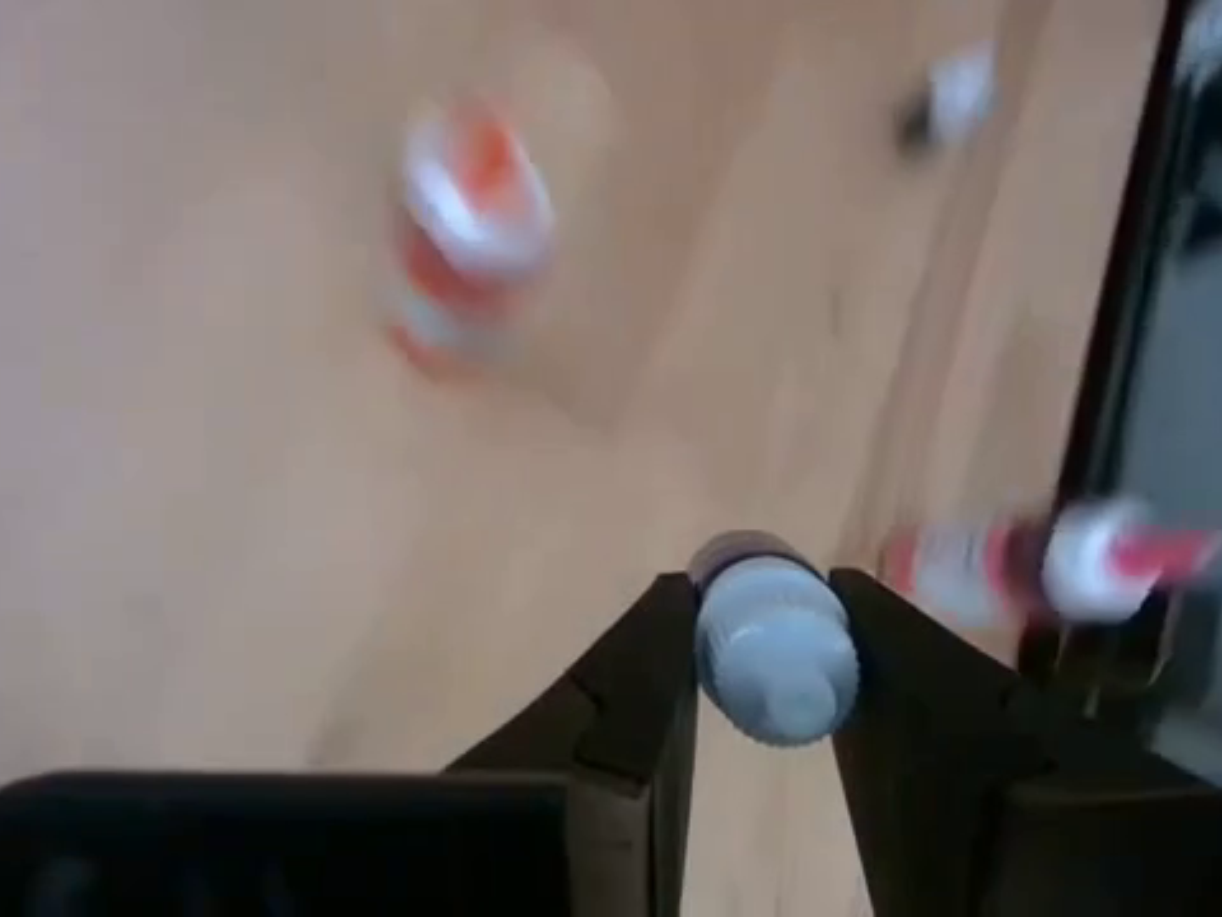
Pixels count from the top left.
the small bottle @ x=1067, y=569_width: 1.3 inches
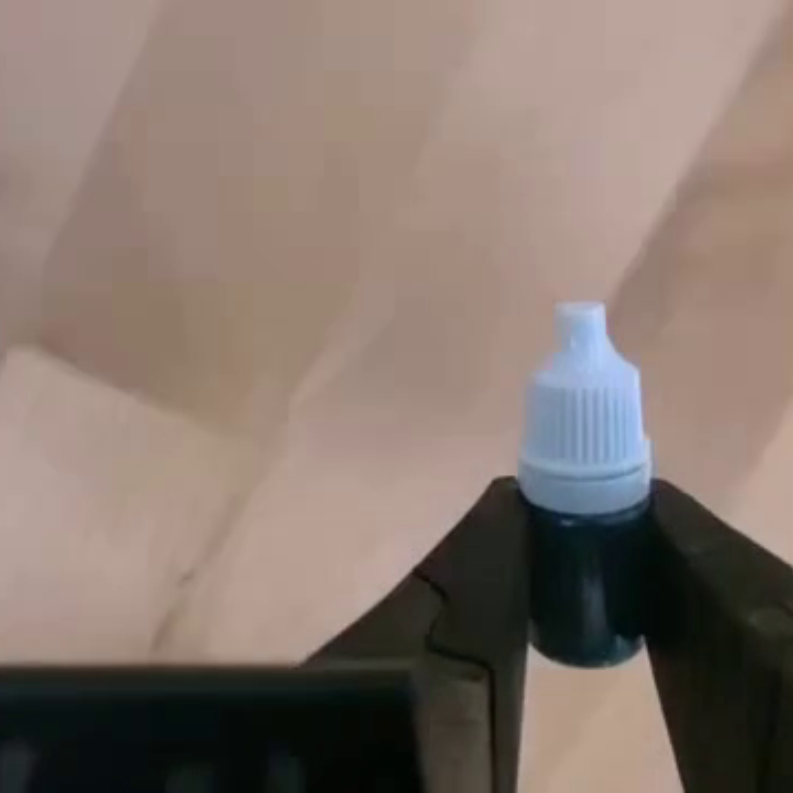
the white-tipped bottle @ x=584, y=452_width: 0.7 inches
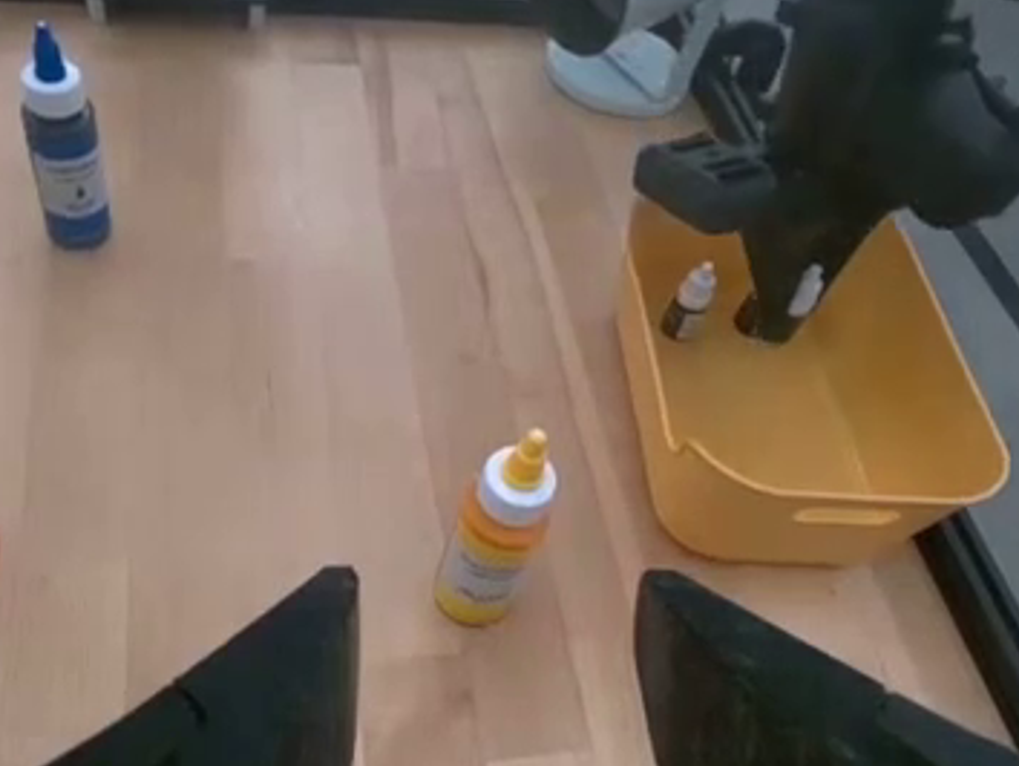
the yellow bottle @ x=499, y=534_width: 1.2 inches
